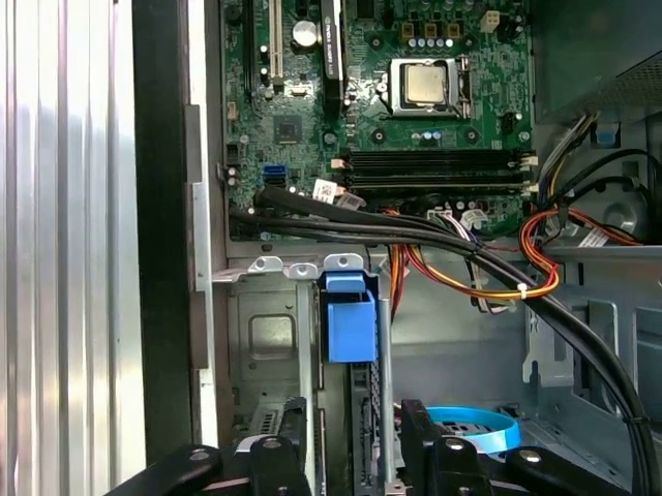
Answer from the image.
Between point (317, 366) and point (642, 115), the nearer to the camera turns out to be point (317, 366).
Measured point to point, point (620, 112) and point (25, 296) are 49.1 cm apart.
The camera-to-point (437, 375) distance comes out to 34.0 cm.
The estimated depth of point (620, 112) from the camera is 31.3 cm.
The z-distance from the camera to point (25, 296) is 32.5 cm.
